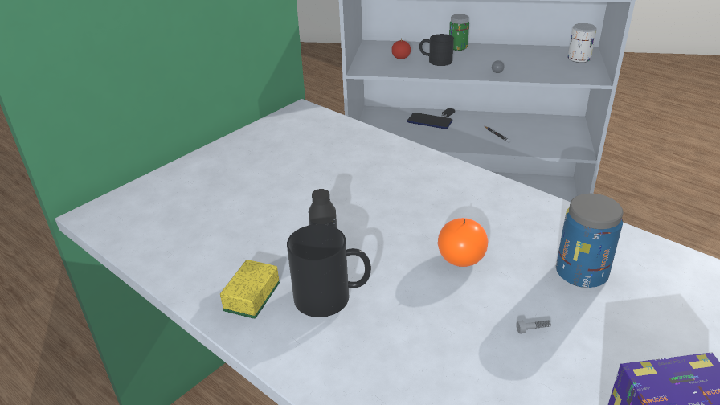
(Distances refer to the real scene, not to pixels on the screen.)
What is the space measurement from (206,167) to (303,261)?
0.526m

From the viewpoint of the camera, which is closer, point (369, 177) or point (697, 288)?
point (697, 288)

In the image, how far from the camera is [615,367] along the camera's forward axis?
0.874 meters

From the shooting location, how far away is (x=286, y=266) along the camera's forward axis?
1.073m

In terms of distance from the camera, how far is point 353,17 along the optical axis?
2.096 m

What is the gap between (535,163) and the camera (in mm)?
2459

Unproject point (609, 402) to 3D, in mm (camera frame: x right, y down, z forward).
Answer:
(291, 234, 732)

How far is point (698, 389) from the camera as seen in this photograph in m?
0.663

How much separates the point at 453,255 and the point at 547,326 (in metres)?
0.183

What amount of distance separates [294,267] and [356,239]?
21.8 cm

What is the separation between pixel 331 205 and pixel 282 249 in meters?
0.130

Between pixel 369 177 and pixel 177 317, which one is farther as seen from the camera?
pixel 369 177

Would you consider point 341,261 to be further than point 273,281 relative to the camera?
No

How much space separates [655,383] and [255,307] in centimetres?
56.1

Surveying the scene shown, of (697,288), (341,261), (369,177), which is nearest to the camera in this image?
(341,261)

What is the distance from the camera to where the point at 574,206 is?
0.963 m

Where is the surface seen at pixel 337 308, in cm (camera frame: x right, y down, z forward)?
(-3.5, 16.5, 97.3)

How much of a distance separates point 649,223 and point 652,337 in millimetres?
1441

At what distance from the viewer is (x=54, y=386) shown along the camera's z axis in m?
1.718

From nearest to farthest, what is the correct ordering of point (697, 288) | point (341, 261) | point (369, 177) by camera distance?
1. point (341, 261)
2. point (697, 288)
3. point (369, 177)

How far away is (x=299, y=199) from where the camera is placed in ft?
4.056

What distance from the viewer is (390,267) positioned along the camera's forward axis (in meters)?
1.061

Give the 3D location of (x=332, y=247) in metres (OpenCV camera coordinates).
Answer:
(-0.044, 0.071, 0.994)
